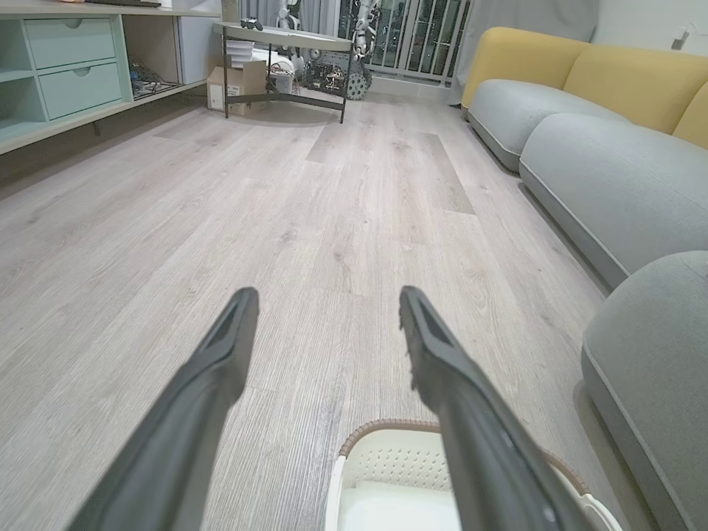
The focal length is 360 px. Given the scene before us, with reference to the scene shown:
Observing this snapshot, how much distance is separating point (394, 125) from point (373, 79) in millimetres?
1486

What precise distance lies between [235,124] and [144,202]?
1034mm

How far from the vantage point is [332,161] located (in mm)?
1685

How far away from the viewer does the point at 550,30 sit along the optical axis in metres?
3.01

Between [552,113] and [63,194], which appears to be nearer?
[63,194]

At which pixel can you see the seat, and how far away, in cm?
(695, 383), 47.1 cm

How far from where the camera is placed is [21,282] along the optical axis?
0.77 meters

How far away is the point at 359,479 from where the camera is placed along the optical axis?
470 millimetres

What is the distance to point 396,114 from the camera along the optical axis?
2765 mm

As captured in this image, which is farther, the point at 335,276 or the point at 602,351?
the point at 335,276

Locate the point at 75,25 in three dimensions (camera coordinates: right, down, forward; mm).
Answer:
(-920, -794, 1082)

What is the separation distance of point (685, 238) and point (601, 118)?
0.99 meters

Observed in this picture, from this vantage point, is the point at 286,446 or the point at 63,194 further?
the point at 63,194

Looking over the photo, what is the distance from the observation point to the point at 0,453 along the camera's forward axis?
1.601 feet

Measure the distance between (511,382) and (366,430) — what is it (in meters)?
0.43

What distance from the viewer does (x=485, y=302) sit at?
95.6cm

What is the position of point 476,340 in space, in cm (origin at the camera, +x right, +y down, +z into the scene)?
(27.5, 16.9, 83.2)

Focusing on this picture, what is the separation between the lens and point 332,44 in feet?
6.68
